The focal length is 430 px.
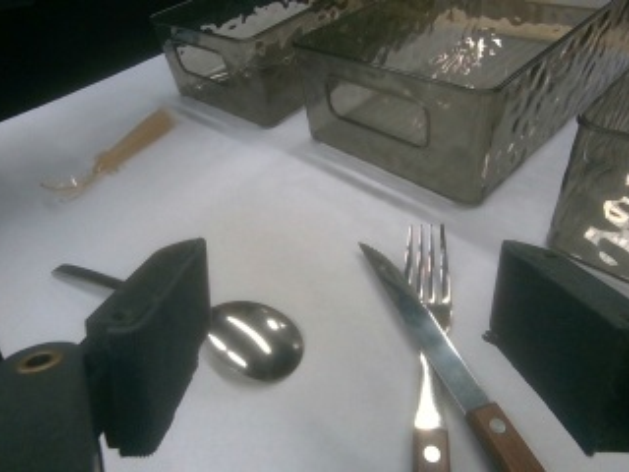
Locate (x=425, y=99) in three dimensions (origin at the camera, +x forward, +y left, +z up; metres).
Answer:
(0.234, -0.061, 0.075)

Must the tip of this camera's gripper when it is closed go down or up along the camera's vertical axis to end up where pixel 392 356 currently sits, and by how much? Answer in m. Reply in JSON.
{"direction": "down", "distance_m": 0.050}

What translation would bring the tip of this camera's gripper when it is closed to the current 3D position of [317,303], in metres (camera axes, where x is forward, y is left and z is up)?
(0.114, 0.007, -0.029)

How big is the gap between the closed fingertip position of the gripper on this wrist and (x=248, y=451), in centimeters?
11.1

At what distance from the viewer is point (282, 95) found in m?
0.358

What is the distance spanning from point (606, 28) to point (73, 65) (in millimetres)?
1005

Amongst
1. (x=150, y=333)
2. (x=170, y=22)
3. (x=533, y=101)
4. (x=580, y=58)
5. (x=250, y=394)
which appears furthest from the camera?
(x=170, y=22)

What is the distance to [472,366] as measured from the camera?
0.623 feet

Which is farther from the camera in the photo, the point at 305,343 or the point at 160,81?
the point at 160,81

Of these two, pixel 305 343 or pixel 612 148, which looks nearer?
pixel 612 148

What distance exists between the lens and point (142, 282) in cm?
7.7

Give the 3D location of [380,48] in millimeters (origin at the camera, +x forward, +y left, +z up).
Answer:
(358, -55, 158)

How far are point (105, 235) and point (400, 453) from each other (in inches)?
9.32

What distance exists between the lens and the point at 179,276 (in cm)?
8.0

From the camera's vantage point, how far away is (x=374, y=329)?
0.211 meters

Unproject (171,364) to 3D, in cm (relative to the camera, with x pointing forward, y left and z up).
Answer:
(7.5, 2.5, -2.3)

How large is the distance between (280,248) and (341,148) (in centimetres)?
10.4

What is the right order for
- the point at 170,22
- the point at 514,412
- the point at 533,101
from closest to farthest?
1. the point at 514,412
2. the point at 533,101
3. the point at 170,22

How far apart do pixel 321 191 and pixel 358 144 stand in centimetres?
4.3

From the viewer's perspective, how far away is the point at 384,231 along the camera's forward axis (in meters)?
0.259

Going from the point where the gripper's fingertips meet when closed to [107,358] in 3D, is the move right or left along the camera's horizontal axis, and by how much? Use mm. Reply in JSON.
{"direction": "left", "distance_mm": 39}

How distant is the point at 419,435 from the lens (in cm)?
16.3

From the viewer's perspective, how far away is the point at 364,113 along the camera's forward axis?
0.915ft

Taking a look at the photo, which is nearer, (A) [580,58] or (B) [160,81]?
(A) [580,58]

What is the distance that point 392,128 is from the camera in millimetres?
269

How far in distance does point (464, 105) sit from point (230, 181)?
17.5 centimetres

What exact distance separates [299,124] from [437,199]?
149mm
